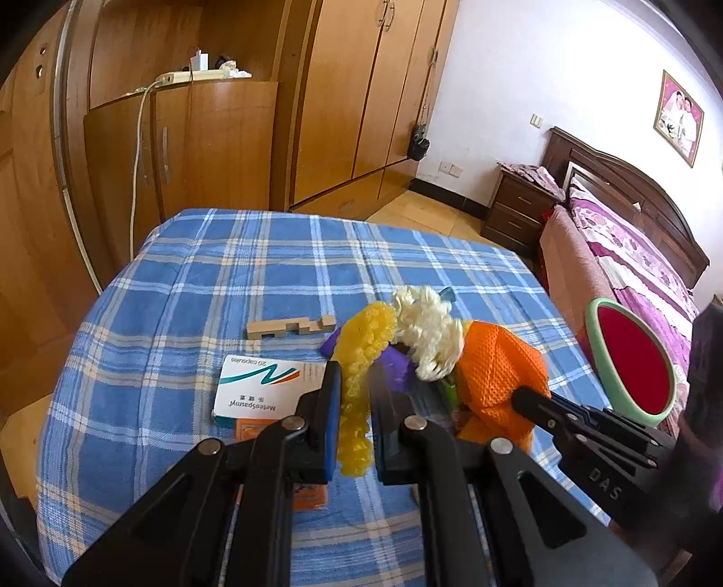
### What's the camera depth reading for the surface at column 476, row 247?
About 421 mm

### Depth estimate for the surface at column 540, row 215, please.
About 1503 mm

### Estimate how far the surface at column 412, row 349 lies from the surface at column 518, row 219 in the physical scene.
About 1839 mm

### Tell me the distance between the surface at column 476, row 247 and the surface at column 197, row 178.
About 661 mm

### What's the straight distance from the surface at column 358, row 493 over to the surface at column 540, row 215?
About 1948 mm

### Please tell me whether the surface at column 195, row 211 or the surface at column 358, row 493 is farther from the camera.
The surface at column 195, row 211

